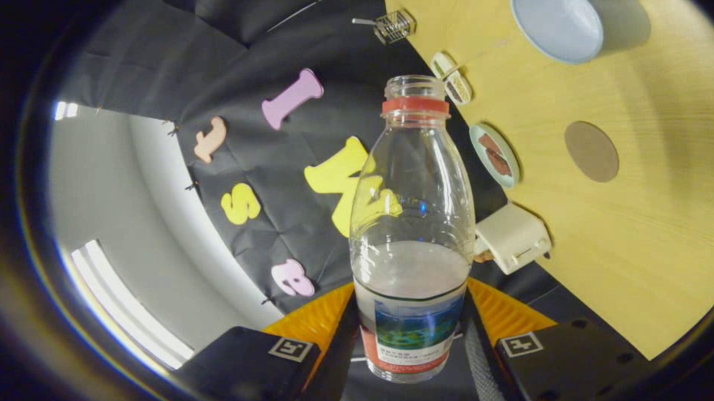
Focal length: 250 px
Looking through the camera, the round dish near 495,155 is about 0.51 m away.
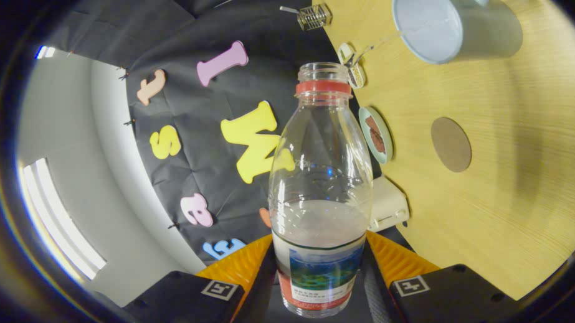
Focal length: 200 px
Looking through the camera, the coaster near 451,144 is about 0.23 m away.
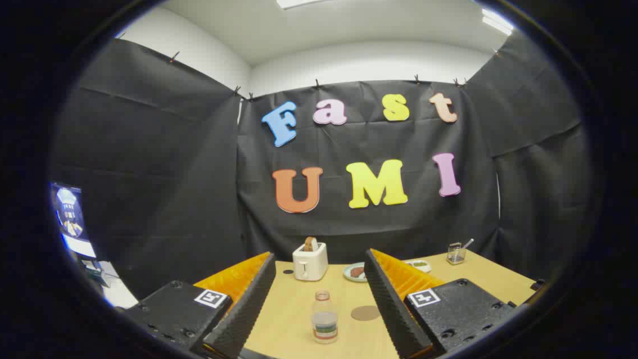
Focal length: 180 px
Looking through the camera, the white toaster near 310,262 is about 0.71 m away.
